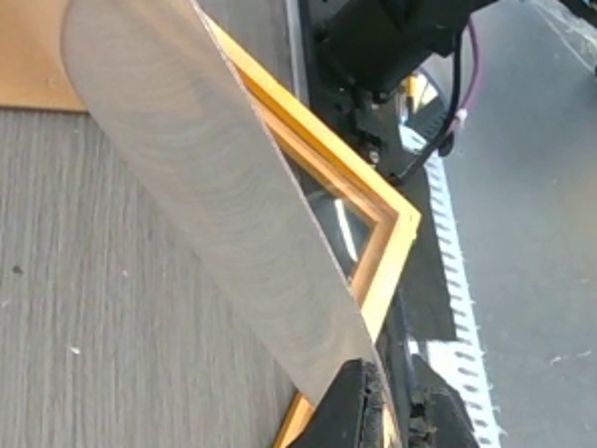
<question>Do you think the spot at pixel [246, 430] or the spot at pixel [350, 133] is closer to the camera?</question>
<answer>The spot at pixel [246, 430]</answer>
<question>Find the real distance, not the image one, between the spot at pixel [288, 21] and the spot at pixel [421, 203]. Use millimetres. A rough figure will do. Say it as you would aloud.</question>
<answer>One hundred fifty-two millimetres</answer>
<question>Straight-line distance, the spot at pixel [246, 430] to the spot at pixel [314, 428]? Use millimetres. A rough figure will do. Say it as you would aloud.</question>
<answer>Two hundred ninety-nine millimetres</answer>
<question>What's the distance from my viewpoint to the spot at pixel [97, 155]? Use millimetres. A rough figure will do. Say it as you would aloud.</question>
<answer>Four hundred thirty-eight millimetres</answer>
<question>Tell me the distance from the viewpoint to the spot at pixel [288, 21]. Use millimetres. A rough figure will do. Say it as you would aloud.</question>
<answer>Six hundred four millimetres</answer>
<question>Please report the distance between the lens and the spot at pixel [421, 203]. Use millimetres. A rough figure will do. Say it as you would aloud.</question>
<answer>Five hundred eighty-four millimetres</answer>
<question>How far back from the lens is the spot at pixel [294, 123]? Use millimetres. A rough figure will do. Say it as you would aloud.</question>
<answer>Five hundred fourteen millimetres</answer>
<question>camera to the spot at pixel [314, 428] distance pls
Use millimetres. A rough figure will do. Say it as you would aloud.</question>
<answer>One hundred fifteen millimetres</answer>
